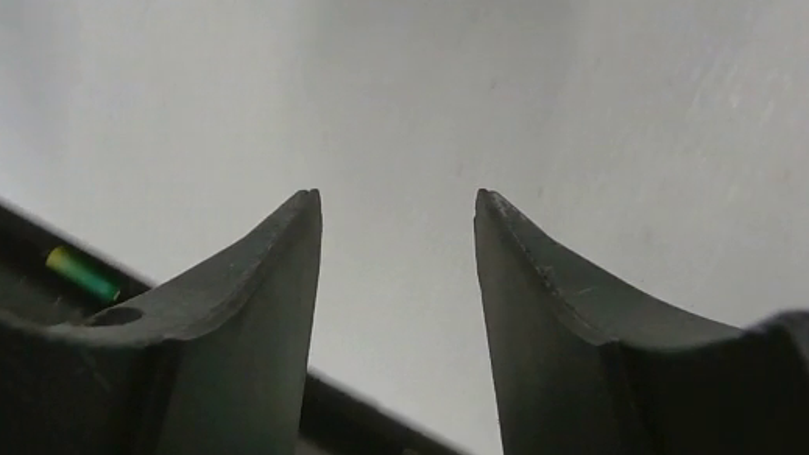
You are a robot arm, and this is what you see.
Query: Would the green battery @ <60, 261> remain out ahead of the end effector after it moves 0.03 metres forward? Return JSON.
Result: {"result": true}
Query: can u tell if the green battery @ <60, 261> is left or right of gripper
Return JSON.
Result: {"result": "left"}
